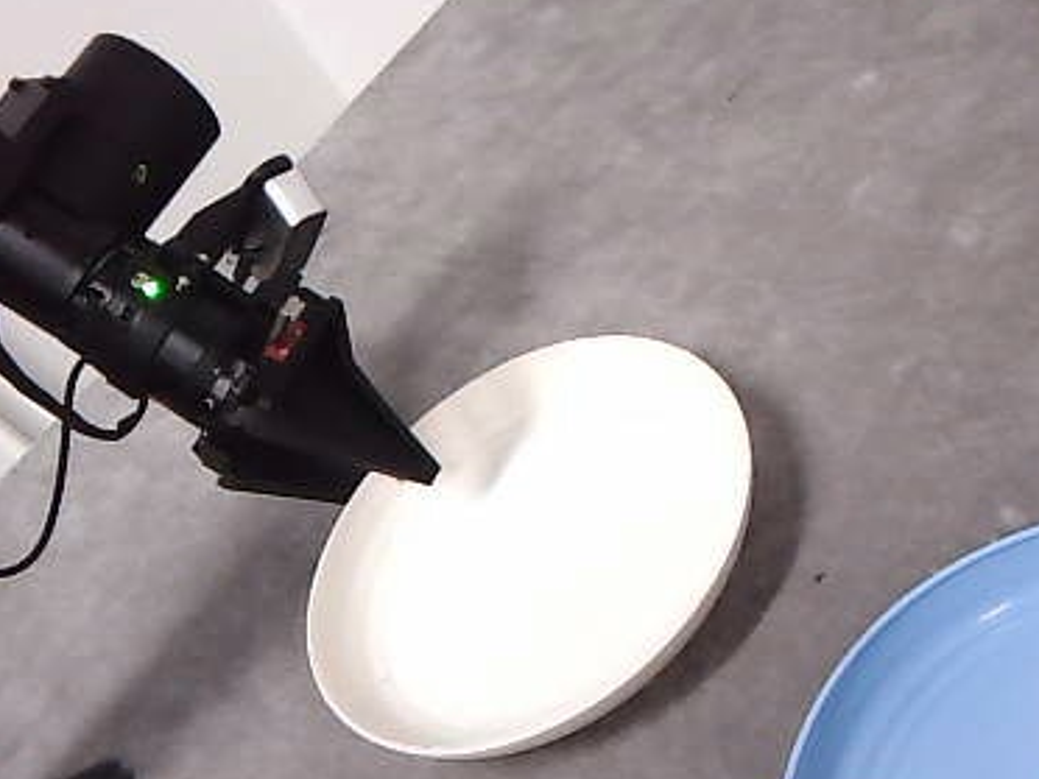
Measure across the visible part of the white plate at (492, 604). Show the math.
Real span ≈ 19.1 cm
Edge pixels: (355, 728), (710, 372)
Span in pixels = √((710 - 355)² + (728 - 372)²) = 503 px
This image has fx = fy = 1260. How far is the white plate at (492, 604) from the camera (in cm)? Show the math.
Distance = focal length × real span / span in pixels = 1260 × 19.1 / 503 = 47.8 cm
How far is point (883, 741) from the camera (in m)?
0.376
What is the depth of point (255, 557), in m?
0.610
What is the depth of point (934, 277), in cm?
49.9
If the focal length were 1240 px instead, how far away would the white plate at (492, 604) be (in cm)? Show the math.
Distance = focal length × real span / span in pixels = 1240 × 19.1 / 503 = 47.1 cm
